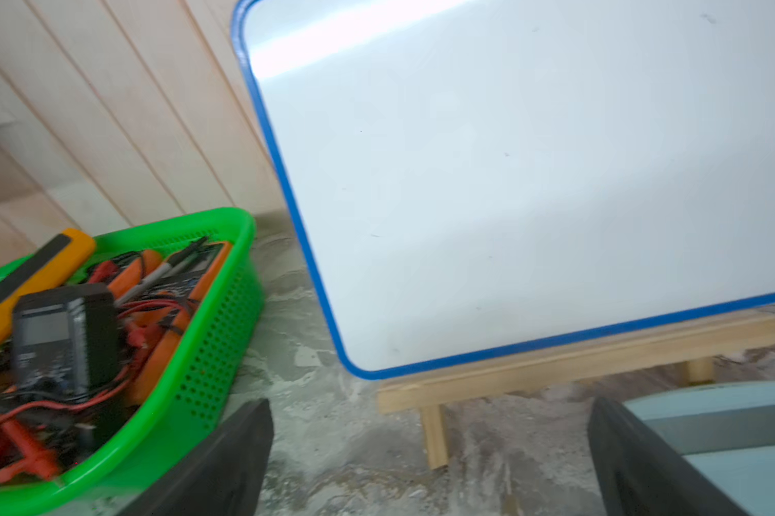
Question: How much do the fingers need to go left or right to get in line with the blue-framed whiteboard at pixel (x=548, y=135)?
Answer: The arm's lateral step to align the jaws with the blue-framed whiteboard at pixel (x=548, y=135) is 5.8 cm right.

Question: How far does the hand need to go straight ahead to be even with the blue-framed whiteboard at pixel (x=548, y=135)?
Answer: Depth-wise, along the approach, the blue-framed whiteboard at pixel (x=548, y=135) lies in front of the fingers by 11.7 cm.

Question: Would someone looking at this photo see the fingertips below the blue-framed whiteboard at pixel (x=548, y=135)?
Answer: Yes.

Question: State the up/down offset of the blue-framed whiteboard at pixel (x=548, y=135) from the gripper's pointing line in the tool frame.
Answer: In the wrist camera image, the vertical offset of the blue-framed whiteboard at pixel (x=548, y=135) from the gripper's pointing line is 4.7 cm up.

